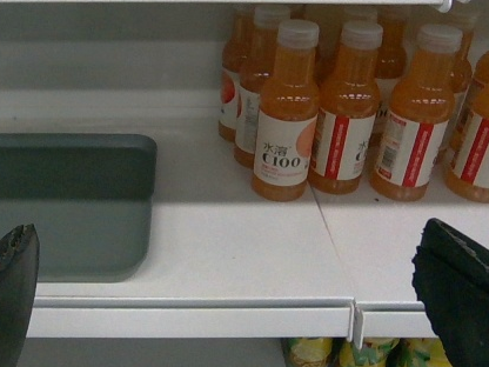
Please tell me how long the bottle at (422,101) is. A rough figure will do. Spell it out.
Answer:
Twenty centimetres
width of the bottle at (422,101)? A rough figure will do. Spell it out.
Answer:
Six centimetres
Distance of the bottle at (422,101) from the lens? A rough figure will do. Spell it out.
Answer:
Forty-eight centimetres
